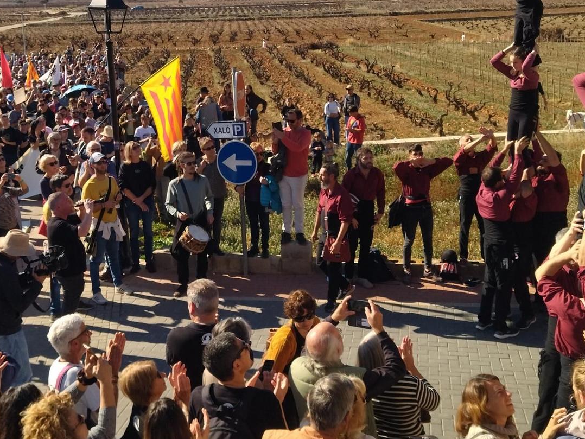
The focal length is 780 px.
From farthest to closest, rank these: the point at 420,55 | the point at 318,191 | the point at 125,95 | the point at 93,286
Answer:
the point at 420,55
the point at 125,95
the point at 318,191
the point at 93,286

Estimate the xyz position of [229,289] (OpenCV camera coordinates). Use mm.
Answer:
(-784, 859, 9682)

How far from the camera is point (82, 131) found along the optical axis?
12.6 meters

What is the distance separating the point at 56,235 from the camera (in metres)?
7.79

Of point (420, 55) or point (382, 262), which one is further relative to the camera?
point (420, 55)

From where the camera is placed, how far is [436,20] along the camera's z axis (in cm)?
7411

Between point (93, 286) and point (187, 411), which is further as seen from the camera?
point (93, 286)

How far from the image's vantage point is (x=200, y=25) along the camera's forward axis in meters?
75.4

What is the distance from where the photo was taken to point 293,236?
10501mm

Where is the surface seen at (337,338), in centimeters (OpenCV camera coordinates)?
(25, 65, 436)

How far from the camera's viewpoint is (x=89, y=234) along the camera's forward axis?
30.6ft

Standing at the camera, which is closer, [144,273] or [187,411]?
[187,411]

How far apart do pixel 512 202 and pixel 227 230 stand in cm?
580

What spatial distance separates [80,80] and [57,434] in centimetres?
2399

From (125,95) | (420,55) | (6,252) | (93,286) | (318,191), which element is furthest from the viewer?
(420,55)

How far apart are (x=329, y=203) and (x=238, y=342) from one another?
4.59 meters

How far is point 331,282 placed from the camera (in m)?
8.75

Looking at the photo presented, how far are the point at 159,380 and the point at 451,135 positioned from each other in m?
20.5

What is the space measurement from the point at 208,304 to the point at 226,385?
0.91 meters

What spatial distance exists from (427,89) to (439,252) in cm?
2212

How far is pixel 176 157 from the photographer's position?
9.16 meters

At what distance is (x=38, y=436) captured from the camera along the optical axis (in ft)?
11.2

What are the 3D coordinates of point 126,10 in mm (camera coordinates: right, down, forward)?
(-2547, -3217, 11753)
